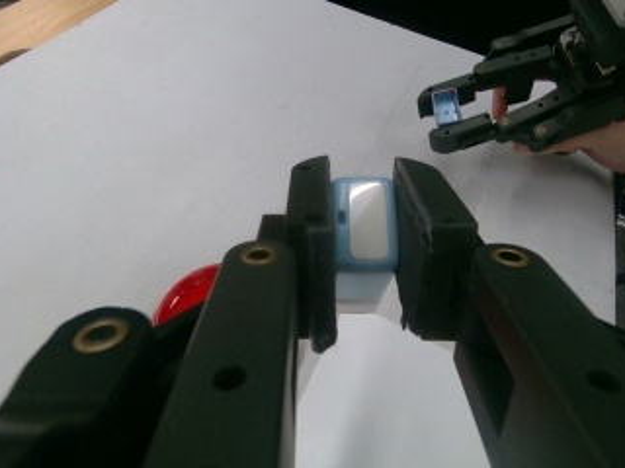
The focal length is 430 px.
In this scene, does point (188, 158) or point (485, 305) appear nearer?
point (485, 305)

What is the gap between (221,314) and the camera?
6.5cm

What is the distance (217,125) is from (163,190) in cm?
7.6

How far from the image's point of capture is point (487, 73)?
0.934 feet

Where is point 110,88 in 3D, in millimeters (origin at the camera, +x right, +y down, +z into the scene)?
(-161, -116, 344)

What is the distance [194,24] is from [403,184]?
0.391m

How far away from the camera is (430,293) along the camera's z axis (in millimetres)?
89

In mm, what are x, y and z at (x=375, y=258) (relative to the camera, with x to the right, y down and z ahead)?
(15, 6, 103)

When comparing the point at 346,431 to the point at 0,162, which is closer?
the point at 346,431

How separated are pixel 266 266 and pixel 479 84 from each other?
272 mm

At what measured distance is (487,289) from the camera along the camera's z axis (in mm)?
72

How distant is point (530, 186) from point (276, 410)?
34.6 centimetres

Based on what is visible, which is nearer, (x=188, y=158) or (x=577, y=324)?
(x=577, y=324)

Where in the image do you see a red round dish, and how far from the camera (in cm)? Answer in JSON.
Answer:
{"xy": [186, 291], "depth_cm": 23.4}

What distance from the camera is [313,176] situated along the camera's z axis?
107mm

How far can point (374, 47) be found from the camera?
0.434 m

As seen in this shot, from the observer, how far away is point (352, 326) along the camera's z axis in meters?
0.249

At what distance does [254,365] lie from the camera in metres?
0.056
